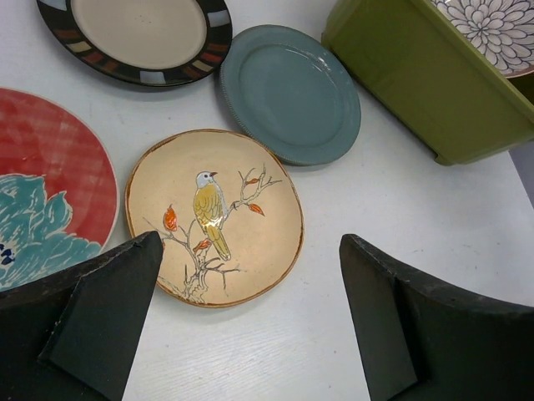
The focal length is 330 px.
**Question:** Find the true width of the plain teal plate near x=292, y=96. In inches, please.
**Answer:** 8 in

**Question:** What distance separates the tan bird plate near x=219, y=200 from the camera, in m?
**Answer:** 0.37 m

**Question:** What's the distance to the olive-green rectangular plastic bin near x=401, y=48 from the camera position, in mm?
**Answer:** 432 mm

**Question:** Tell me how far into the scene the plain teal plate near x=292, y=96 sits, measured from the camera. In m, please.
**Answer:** 0.46 m

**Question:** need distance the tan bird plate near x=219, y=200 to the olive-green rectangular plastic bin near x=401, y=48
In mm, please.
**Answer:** 315 mm

